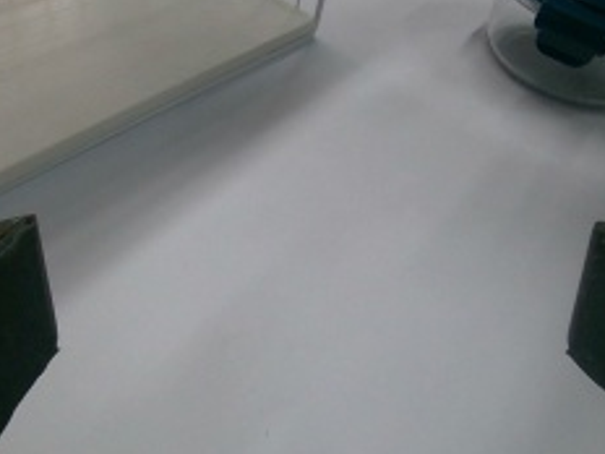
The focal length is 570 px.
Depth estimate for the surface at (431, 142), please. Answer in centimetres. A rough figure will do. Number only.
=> 36
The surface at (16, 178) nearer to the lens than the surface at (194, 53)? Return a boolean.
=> true
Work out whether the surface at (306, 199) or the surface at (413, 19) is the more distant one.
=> surface at (413, 19)
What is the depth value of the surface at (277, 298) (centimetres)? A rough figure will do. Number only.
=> 25
